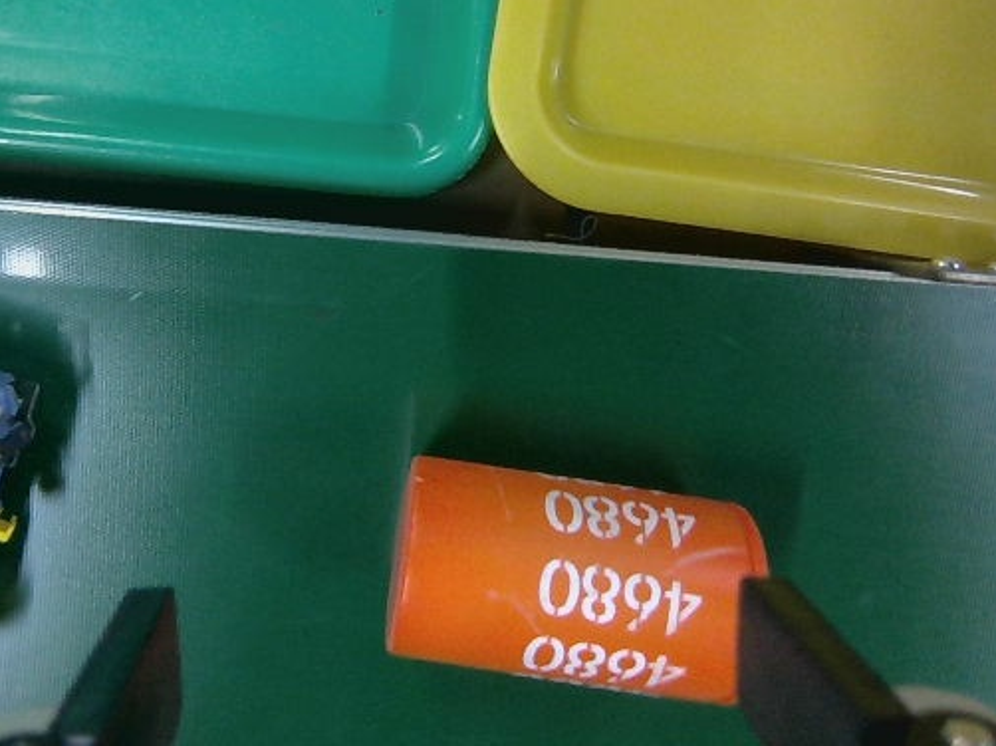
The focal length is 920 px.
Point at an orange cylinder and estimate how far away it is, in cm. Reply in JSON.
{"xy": [530, 576], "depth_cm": 20.3}
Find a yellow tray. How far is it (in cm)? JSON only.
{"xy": [756, 32], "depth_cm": 28.7}
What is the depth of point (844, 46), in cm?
28.7
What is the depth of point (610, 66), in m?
0.288
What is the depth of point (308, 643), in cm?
24.2
